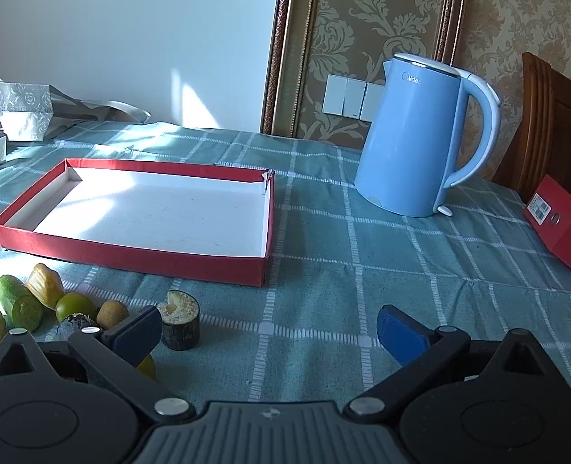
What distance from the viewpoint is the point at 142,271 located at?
0.985ft

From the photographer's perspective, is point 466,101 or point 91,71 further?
point 91,71

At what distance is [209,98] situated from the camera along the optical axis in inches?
31.17

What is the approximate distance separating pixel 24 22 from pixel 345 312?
45.90 inches

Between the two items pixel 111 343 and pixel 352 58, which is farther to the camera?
pixel 352 58

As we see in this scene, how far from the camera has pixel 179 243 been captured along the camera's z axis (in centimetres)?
34.9

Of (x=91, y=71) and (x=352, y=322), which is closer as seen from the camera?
(x=352, y=322)

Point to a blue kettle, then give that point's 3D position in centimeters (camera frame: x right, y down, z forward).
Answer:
(420, 141), at (19.3, -12.8, 43.8)

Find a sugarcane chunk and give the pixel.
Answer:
(180, 326)

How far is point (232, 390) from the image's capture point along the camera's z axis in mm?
224

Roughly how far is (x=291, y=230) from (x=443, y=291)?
0.195m

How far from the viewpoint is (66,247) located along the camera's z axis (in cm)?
28.1

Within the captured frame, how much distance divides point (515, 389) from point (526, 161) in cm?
84.2

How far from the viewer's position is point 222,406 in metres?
0.056

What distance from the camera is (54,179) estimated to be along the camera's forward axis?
0.389 metres

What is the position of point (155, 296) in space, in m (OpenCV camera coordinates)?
(-0.118, 0.059, 0.284)

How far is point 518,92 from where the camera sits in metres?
0.691

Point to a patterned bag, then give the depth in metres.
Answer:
(25, 101), 0.491 metres

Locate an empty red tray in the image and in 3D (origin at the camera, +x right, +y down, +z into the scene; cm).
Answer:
(130,254), at (-14.3, 2.2, 28.6)

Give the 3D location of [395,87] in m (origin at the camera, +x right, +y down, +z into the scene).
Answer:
(0.161, -0.208, 0.435)

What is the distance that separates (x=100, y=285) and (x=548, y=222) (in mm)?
663
